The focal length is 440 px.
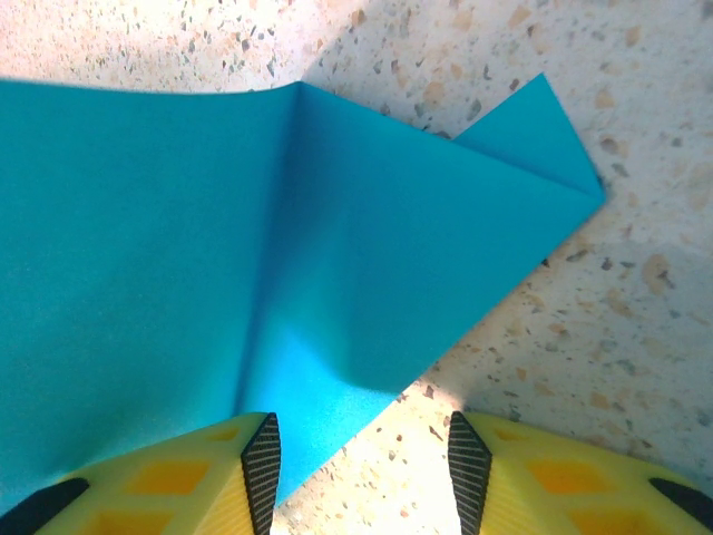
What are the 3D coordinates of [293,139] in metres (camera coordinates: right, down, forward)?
(-0.015, -0.030, 0.101)

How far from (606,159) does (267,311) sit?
8.8cm

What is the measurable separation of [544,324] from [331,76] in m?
0.068

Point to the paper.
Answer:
(166,245)

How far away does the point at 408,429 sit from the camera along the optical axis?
10.5 centimetres

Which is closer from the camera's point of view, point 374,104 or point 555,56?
point 555,56

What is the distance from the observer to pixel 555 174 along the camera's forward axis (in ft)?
0.223

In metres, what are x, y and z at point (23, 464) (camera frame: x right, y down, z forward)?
(-0.054, 0.031, 0.070)

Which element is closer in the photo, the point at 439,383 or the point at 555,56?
the point at 555,56

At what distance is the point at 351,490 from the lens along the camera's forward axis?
128mm

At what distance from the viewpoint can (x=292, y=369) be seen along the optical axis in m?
0.121

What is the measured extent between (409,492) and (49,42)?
0.270 meters

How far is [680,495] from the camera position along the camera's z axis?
0.057 metres

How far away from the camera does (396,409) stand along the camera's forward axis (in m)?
0.106

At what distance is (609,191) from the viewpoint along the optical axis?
6.4 centimetres

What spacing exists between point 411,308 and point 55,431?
0.224 feet

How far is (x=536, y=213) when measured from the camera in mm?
70

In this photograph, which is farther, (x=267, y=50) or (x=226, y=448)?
(x=267, y=50)
